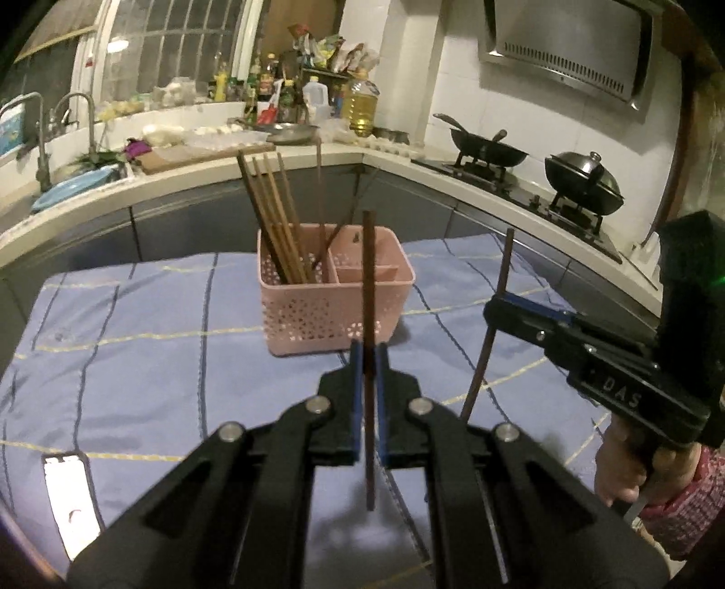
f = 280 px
Looking at this photo, what's the depth of the spot at pixel 254,409? In mm, please. Number only.

243

How far from the camera would you say the spot at pixel 237,103 is? In mm, please. Number only.

887

Say the depth of the spot at pixel 480,325. In mm, please. Number only.

417

Which is nearer in depth, the spot at pixel 316,329 or the spot at pixel 556,238?

spot at pixel 316,329

Camera-to-spot at pixel 562,137 range? In mm, please. Number only.

838

distance from the spot at pixel 343,490 to the spot at pixel 316,329? In mm, please. Number only.

168

